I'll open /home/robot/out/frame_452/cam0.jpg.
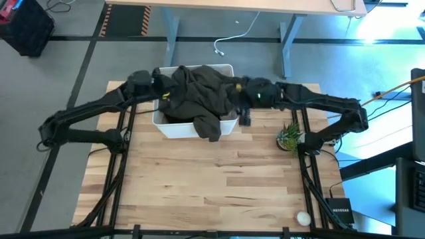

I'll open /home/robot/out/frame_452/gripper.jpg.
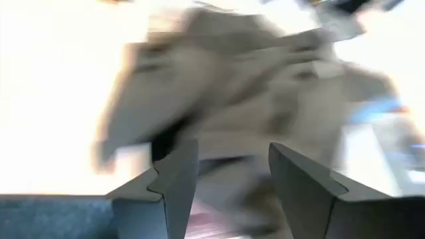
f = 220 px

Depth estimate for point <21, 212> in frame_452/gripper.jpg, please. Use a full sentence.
The camera sees point <21, 212> in frame_452/gripper.jpg at a depth of 35 mm.
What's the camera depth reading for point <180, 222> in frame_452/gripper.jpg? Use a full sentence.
Looking through the camera, point <180, 222> in frame_452/gripper.jpg is about 78 mm away.
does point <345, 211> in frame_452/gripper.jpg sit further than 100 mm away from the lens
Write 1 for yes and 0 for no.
0
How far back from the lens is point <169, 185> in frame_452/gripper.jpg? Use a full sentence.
Measured from the camera, point <169, 185> in frame_452/gripper.jpg is 64 mm away.
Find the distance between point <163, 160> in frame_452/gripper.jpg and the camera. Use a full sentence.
The z-distance from the camera to point <163, 160> in frame_452/gripper.jpg is 80 mm.
